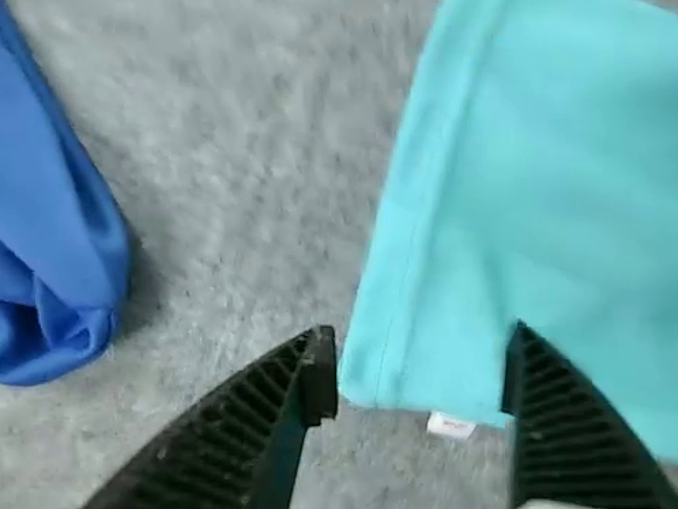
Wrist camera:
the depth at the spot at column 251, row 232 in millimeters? 205mm
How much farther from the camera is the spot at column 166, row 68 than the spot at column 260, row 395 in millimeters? 91mm
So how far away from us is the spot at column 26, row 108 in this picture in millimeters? 190mm
